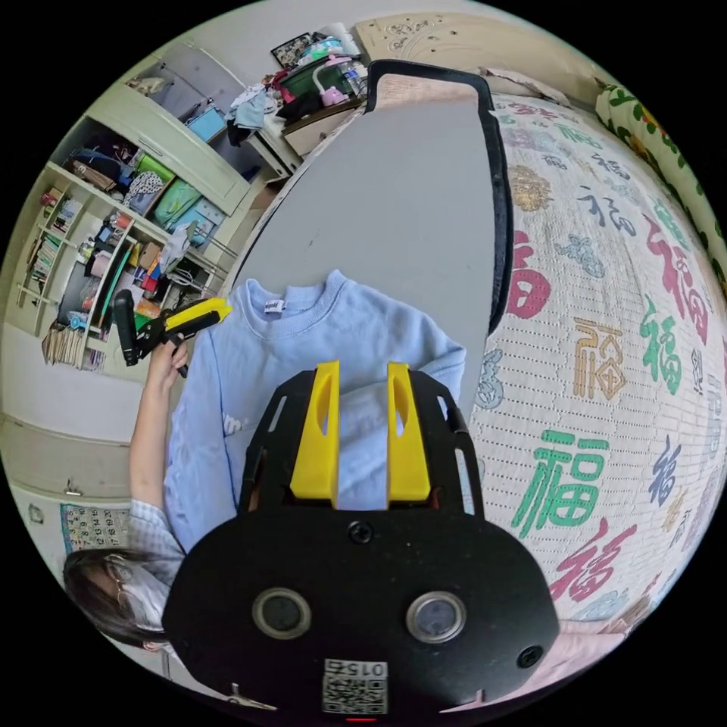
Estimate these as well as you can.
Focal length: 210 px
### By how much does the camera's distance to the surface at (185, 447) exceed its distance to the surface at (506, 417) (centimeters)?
14.4

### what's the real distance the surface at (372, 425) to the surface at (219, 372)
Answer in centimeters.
31.8

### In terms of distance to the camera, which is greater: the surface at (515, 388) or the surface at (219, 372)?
surface at (219, 372)

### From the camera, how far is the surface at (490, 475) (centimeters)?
17.4

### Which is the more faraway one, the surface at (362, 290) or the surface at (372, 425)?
surface at (362, 290)

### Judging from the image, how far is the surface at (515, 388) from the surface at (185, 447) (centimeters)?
55.6

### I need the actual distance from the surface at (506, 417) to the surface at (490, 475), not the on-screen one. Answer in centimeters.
6.1

